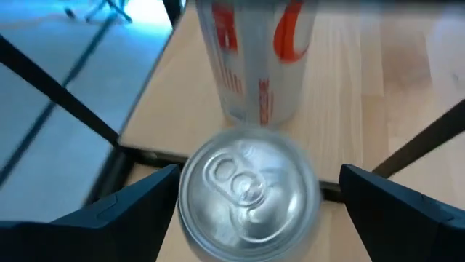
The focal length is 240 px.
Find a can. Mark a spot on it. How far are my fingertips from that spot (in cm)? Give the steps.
Where the fingertips would meet: pixel (256, 174), depth ≈ 11.0 cm
Can: pixel (249, 200), depth ≈ 8.9 cm
Forward = object depth − fingertip depth = 8.9 − 11.0 = -2.1 cm
Right of the fingertips ≈ -0.4 cm
Down from the fingertips ≈ 0.6 cm
Total distance = √(forward² + right² + down²) = √((-2.1)² + (-0.4)² + 0.6²) = 2.2 cm
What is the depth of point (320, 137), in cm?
18.2
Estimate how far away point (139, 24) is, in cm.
167.9
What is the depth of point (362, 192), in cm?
8.8
